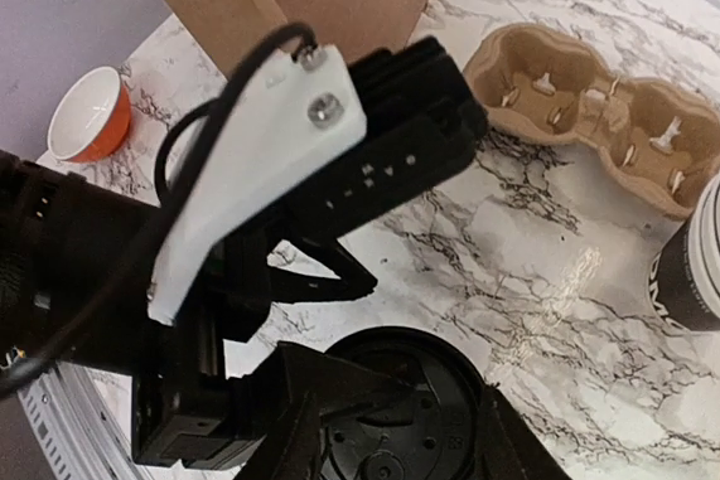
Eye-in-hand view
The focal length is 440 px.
> If a robot asked for the rightmost of the brown pulp cup carrier located at (547, 90) and the lid located at (410, 449) picked the brown pulp cup carrier located at (547, 90), did it make a mistake?
no
> Which horizontal direction in the image must a gripper holding the lid located at (410, 449) go to deliver it to the brown pulp cup carrier located at (547, 90), right or left?
right
> For which would a laser rangefinder at the camera measure a longer light flight time: the lid located at (410, 449) or the brown pulp cup carrier located at (547, 90)?
the brown pulp cup carrier
> Reading the photo row by row from the top, which of the brown pulp cup carrier located at (547, 90) or the lid located at (410, 449) would you reach first?
the brown pulp cup carrier
